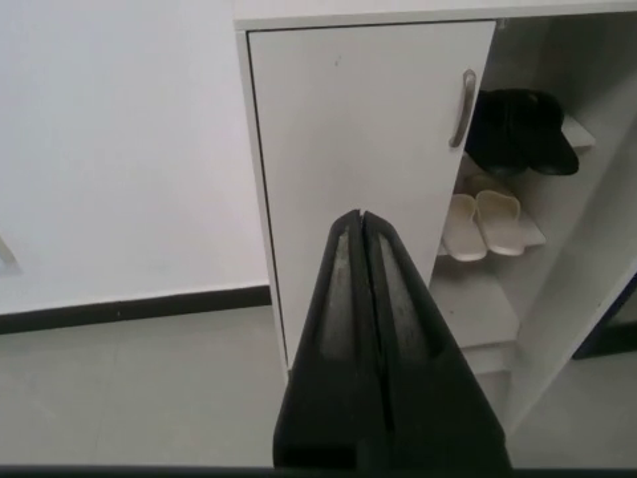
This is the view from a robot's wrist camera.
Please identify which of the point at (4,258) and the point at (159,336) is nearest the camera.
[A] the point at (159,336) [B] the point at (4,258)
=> B
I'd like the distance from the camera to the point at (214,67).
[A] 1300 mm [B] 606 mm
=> B
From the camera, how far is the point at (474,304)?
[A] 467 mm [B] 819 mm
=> B
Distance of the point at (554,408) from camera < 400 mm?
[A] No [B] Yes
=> A
